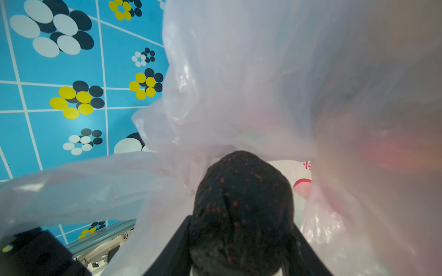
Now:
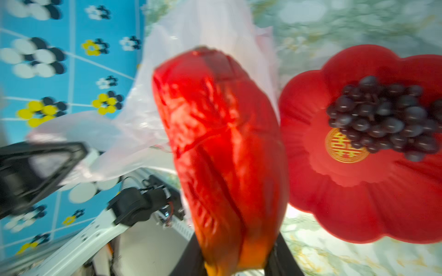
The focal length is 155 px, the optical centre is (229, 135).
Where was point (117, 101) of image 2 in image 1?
[156, 82]
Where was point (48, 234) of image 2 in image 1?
[103, 222]
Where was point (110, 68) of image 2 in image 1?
[146, 37]
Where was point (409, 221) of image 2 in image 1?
out of view
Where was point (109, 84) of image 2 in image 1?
[146, 60]
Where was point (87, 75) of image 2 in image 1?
[119, 48]
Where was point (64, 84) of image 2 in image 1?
[94, 63]
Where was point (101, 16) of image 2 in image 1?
out of view
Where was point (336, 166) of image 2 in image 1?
out of view
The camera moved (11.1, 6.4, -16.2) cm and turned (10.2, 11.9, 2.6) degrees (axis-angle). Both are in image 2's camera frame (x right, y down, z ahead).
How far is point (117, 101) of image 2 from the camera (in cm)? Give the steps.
In image 1: (156, 82)
Lens distortion: small
With the camera's turn undone = (156, 82) rotated by (-10.2, -11.9, -2.6) degrees = (114, 111)
Shift in y = 111 - 101 = 10 px
Pixels from centre = 111 - 135 = -24 px
Depth = (focal length × move down - pixels from centre × move ahead) / shift = (155 × 6.4 - (-24) × (-16.2)) / 10 = (992 - 388.8) / 10 = 603.2 / 10 = 60.3 cm
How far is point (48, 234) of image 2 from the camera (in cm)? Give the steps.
In image 1: (103, 222)
Lens distortion: small, but non-square pixels can throw off triangulation
Estimated depth ≈ 51.5 cm
